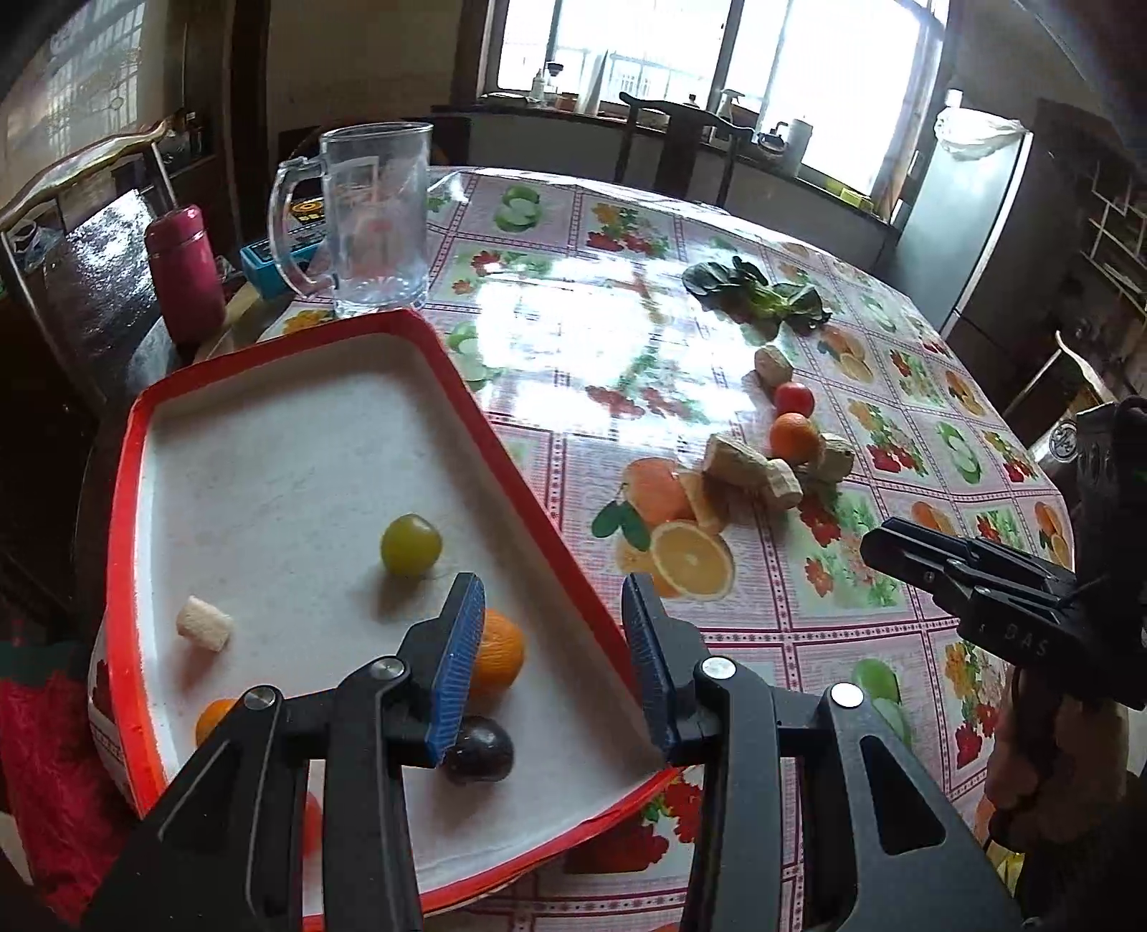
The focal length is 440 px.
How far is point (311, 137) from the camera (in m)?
1.15
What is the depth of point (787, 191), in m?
1.25
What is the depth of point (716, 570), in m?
0.21
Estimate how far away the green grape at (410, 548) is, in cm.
18.6
